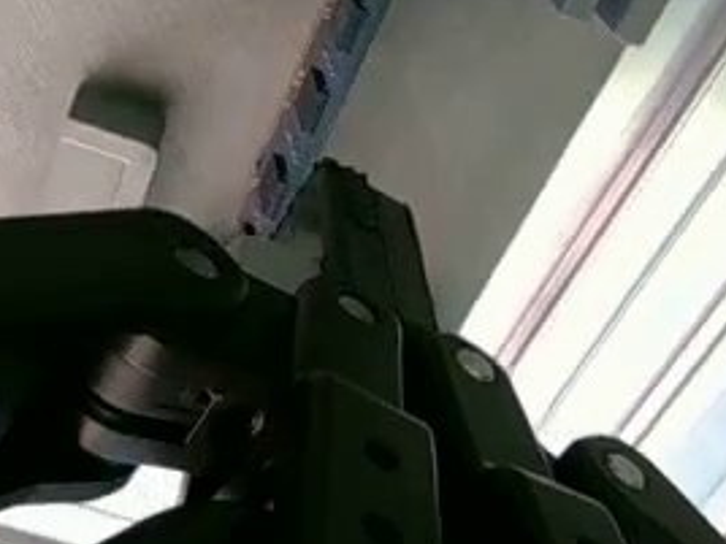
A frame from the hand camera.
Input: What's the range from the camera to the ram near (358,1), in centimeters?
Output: approximately 17.4 centimeters
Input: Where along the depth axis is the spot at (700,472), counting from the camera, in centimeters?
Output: approximately 26.4 centimeters
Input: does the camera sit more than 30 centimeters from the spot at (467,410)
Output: nope
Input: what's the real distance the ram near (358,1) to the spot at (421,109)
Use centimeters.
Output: approximately 3.3 centimeters
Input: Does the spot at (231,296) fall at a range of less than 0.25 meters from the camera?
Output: yep
